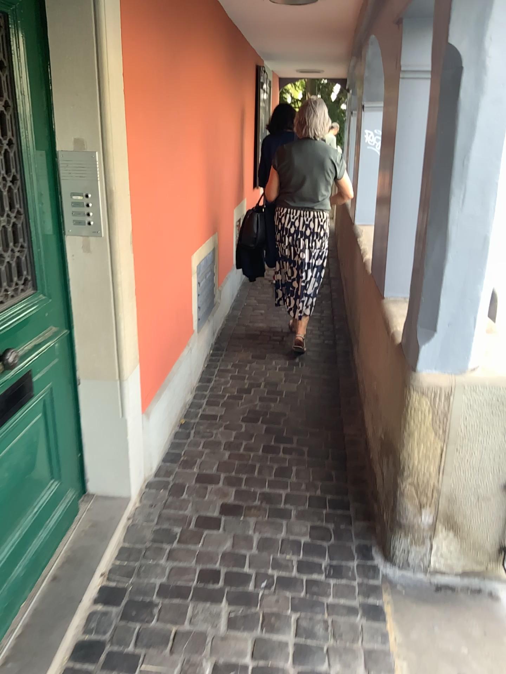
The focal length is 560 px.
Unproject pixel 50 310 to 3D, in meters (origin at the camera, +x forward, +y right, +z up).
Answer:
(1.89, -0.68, 0.06)

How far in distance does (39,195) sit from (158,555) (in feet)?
4.29

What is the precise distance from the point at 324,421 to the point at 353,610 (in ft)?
4.13

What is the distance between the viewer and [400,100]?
8.03 feet

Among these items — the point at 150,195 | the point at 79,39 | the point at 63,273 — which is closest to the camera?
the point at 79,39

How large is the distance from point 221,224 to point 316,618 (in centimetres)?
326

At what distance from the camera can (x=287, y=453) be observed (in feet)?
8.87

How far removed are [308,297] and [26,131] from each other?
93.5 inches

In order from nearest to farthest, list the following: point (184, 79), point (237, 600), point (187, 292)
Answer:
point (237, 600) < point (184, 79) < point (187, 292)

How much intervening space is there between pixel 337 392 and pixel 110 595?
1852 millimetres

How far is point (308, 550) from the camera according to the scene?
2072mm

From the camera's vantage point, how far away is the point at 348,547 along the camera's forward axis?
82.3 inches

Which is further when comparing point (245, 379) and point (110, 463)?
point (245, 379)

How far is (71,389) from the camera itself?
204cm

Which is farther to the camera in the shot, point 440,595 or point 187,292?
point 187,292

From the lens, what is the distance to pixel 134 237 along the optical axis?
212 cm

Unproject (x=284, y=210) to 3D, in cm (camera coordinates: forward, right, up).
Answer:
(375, 22, 79)

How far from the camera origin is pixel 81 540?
201 centimetres

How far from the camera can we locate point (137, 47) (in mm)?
2018

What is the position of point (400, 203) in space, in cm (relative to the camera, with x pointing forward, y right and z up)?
(249, 66, 56)

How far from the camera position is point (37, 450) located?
1.81m

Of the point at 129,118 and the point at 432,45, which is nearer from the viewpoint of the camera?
the point at 432,45

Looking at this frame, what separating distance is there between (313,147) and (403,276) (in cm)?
143
